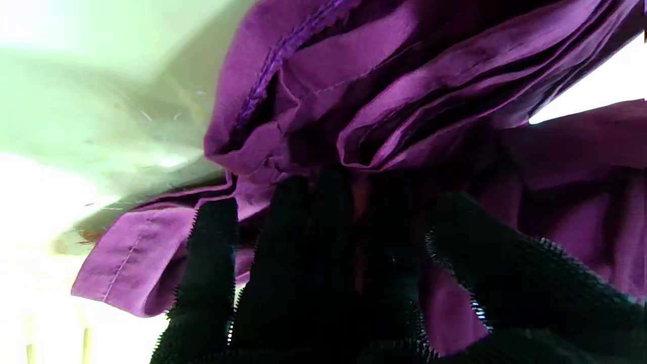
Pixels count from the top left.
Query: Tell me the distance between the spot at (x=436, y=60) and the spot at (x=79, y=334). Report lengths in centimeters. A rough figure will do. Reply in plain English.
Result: In the real scene, the spot at (x=436, y=60) and the spot at (x=79, y=334) are separated by 59 cm, point to point.
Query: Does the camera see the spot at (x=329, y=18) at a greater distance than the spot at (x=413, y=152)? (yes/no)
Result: No
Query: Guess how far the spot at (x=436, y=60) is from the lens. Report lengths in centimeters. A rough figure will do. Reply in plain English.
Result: From where the picture was taken, the spot at (x=436, y=60) is about 8 cm away.
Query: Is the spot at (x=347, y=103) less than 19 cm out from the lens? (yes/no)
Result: Yes
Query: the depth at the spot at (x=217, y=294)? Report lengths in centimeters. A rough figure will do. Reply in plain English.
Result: The scene depth at the spot at (x=217, y=294) is 8 cm.
